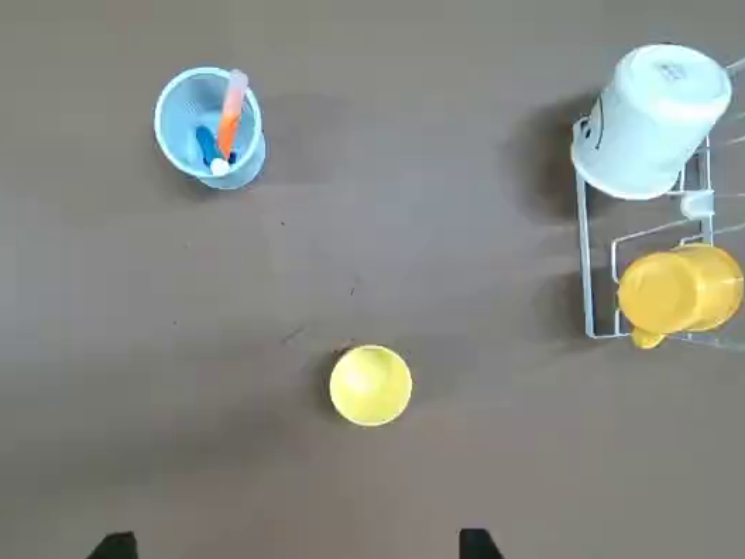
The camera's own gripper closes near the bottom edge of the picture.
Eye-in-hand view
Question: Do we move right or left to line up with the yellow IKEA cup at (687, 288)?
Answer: right

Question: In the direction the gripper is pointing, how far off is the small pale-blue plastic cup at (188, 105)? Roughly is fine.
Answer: 14in

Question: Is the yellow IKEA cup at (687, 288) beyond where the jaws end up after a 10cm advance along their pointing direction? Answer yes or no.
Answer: yes

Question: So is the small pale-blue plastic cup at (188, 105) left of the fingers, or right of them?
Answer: left

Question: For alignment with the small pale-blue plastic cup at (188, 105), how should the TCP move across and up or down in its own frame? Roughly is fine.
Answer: left by 5in, then up by 9in

